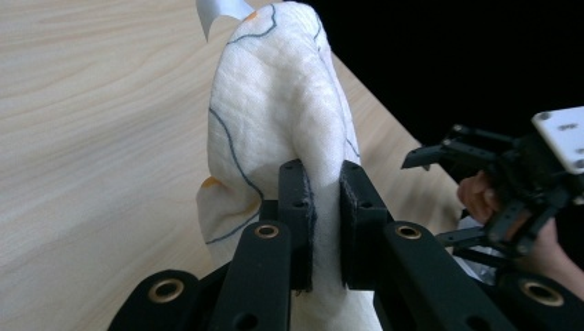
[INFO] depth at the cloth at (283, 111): 10 centimeters
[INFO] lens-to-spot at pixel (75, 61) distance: 23 centimeters
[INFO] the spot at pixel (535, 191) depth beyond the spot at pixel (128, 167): 4 centimeters
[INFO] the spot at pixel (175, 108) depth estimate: 26 centimeters
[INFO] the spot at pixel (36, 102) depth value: 20 centimeters
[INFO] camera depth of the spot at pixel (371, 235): 8 centimeters
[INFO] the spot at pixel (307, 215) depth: 8 centimeters
